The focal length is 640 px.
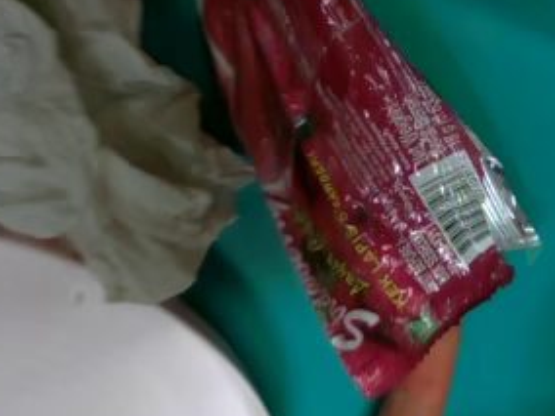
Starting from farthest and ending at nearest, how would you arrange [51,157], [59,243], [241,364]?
[241,364], [59,243], [51,157]

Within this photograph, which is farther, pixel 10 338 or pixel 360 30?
pixel 10 338

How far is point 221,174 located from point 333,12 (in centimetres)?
4.6

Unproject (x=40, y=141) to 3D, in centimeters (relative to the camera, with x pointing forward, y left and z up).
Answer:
(14.1, 4.8, 1.3)

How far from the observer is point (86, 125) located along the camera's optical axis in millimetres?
137

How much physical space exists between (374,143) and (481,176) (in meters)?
0.032

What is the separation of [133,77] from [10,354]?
11.5 centimetres

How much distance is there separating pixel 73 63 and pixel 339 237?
0.236 feet

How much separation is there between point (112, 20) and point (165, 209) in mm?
43

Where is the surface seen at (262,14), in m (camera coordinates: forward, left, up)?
(0.137, 0.002, 0.040)

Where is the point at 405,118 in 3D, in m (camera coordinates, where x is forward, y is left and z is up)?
(0.155, -0.032, 0.022)

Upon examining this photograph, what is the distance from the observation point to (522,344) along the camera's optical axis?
0.199m

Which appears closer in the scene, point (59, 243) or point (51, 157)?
point (51, 157)

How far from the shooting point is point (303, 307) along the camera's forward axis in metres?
0.199

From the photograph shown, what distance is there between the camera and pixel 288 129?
0.490 ft

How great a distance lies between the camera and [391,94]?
152 mm

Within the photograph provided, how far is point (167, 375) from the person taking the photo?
0.214m

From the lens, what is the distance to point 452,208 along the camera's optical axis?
168 mm

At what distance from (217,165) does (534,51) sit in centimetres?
8.5

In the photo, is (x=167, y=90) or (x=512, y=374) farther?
(x=512, y=374)

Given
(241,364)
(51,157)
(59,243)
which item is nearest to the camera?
(51,157)

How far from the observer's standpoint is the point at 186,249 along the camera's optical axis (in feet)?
0.526

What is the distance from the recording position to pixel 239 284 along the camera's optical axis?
0.648 ft
